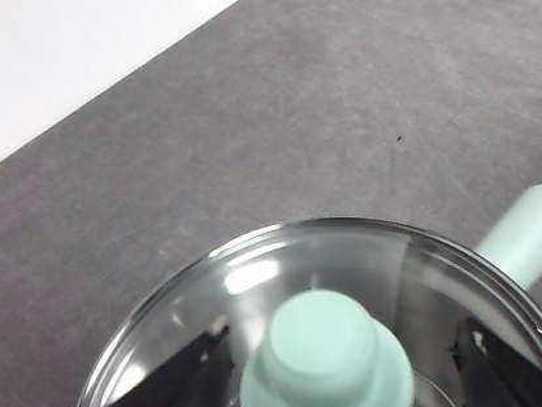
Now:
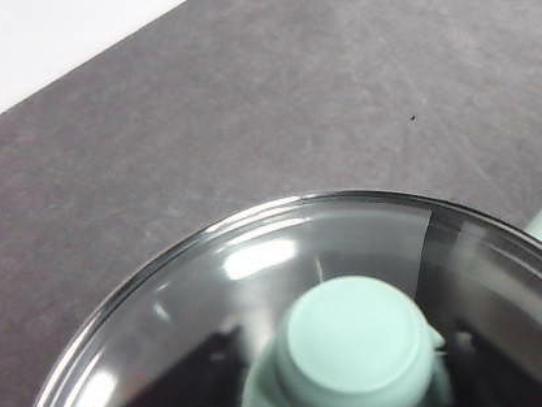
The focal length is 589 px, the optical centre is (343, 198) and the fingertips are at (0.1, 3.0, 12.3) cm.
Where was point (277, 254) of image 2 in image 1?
[269, 271]
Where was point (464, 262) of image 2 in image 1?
[422, 273]
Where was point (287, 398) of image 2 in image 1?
[272, 381]
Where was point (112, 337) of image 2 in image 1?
[139, 342]
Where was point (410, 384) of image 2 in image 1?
[360, 368]
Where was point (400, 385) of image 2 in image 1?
[353, 369]
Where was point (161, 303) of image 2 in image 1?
[177, 313]
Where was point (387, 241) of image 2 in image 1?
[358, 257]
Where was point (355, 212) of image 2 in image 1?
[332, 235]
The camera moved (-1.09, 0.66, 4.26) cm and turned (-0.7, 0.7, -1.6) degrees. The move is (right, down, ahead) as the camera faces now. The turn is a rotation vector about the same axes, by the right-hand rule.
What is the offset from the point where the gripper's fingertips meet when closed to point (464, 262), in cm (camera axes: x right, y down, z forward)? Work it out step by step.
In image 1: (422, 273)
Lens distortion: small
Without the rotation = (422, 273) rotated by (0.7, -0.7, 1.6) degrees = (413, 268)
Parallax in x = 413 − 464 = -51 px
Pixels from centre = 413 − 343 = 70 px
Depth = (focal length × move right − pixels from centre × move ahead) ÷ parallax = (589 × (-1.09) − 70 × 4.26) ÷ (-51) = (-642.01 − 298.2) ÷ (-51) = -940.21 ÷ (-51) = 18.4 cm
Right of the camera = (x − centre x) × depth ÷ focal length = (464 − 343) × 18.4 ÷ 589 = 3.8 cm
Down from the camera = (y − centre y) × depth ÷ focal length = (262 − 198) × 18.4 ÷ 589 = 2.0 cm
Offset = (right, down, depth) − fingertips = (3.8, 2.0, 18.4) − (0.1, 3.0, 12.3) = (3.7, -1.0, 6.1) cm
Is that point where the fingertips would close? no
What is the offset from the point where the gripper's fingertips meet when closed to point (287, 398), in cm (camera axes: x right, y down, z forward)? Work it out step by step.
In image 1: (272, 381)
Lens distortion: small
Without the rotation = (272, 381) rotated by (0.7, -0.7, 1.6) degrees = (260, 371)
Parallax in x = 260 − 287 = -27 px
Pixels from centre = 260 − 343 = -83 px
Depth = (focal length × move right − pixels from centre × move ahead) ÷ parallax = (589 × (-1.09) − (-83) × 4.26) ÷ (-27) = (-642.01 − (-353.58)) ÷ (-27) = -288.43 ÷ (-27) = 10.7 cm
Right of the camera = (x − centre x) × depth ÷ focal length = (287 − 343) × 10.7 ÷ 589 = -1.0 cm
Down from the camera = (y − centre y) × depth ÷ focal length = (398 − 198) × 10.7 ÷ 589 = 3.6 cm
Offset = (right, down, depth) − fingertips = (-1.0, 3.6, 10.7) − (0.1, 3.0, 12.3) = (-1.1, 0.6, -1.6) cm
Is that point where the fingertips would close? yes
